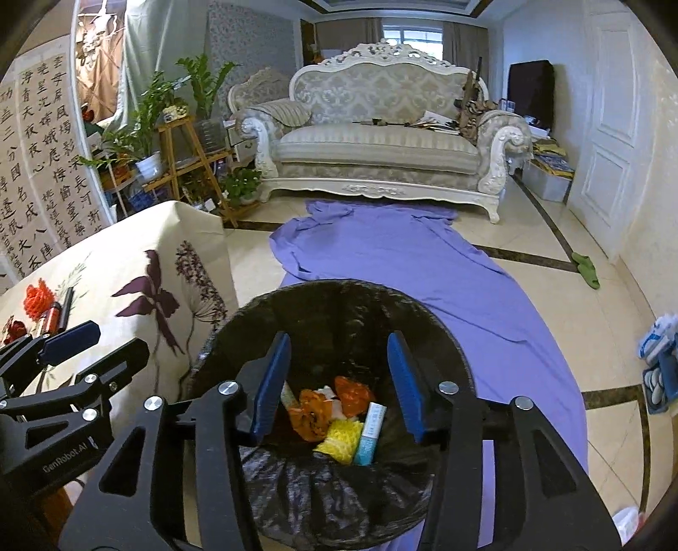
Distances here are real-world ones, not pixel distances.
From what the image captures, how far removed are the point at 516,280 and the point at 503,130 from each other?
2.763 ft

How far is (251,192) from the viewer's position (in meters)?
1.54

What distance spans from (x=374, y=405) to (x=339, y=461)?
0.09m

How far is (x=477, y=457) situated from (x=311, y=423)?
29.0 centimetres

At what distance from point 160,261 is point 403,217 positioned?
1355 mm

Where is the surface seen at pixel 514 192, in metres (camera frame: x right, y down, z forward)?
(1.513, -0.705, 1.826)

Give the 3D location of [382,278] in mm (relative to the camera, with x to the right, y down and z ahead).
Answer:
(179, 20, 1105)

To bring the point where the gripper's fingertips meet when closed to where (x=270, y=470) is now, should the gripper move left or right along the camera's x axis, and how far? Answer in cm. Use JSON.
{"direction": "left", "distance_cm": 6.0}

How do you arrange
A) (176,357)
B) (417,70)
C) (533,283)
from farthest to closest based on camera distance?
(417,70) > (533,283) > (176,357)

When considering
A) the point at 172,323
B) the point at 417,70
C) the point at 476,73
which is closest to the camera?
the point at 172,323

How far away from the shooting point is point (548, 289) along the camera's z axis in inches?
38.63

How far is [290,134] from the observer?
1.50 meters

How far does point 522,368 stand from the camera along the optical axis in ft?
2.32

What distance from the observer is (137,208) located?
1.25 metres

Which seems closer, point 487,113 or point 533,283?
point 533,283

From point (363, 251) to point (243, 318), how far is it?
1.01m

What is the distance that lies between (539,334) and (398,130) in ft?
4.28

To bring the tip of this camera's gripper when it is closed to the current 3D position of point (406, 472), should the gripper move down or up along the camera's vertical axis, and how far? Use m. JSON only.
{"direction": "down", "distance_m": 0.145}

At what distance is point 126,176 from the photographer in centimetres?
109.9

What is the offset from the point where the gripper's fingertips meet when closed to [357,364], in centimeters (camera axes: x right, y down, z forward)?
(2.4, 9.4, 23.0)

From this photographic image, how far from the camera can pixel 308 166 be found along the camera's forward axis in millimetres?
1563

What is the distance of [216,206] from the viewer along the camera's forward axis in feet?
4.97

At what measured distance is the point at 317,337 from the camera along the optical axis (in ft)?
1.10

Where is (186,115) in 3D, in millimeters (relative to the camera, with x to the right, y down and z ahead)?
(-829, -854, 1034)

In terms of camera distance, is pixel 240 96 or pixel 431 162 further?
pixel 240 96

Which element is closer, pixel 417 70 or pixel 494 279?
pixel 494 279

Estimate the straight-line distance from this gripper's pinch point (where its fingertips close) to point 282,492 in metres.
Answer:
0.14
